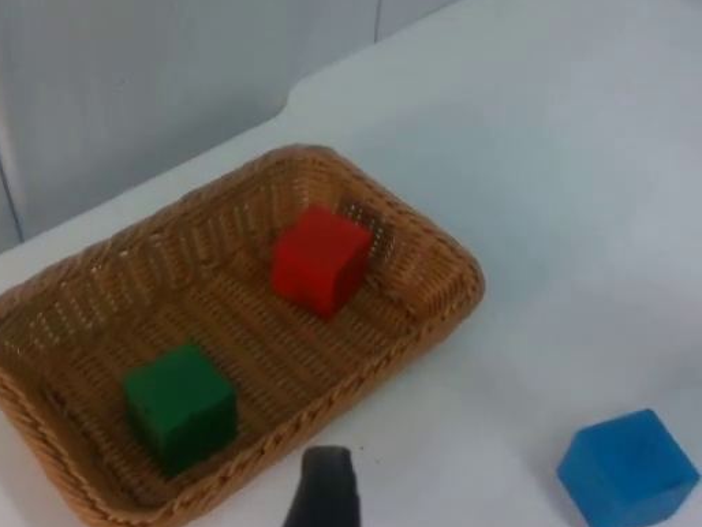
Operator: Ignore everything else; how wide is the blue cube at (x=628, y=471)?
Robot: roughly 2.6 inches
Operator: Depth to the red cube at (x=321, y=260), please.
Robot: roughly 21.6 inches
